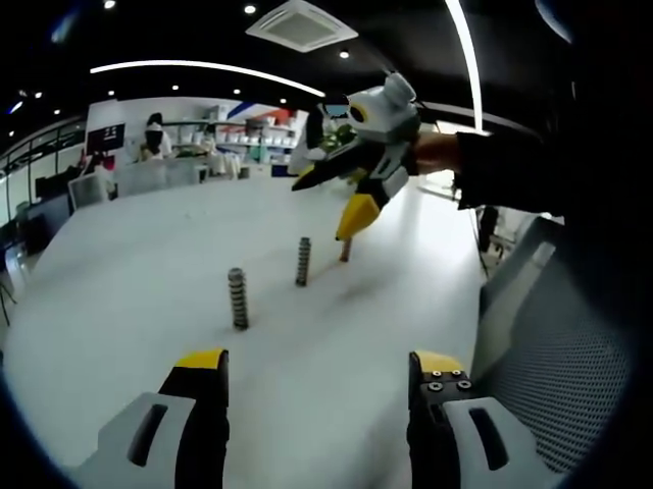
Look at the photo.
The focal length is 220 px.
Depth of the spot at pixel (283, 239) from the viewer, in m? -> roughly 0.388 m
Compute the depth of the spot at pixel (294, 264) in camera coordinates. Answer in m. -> roughly 0.308 m
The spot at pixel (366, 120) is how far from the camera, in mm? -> roughly 211 mm
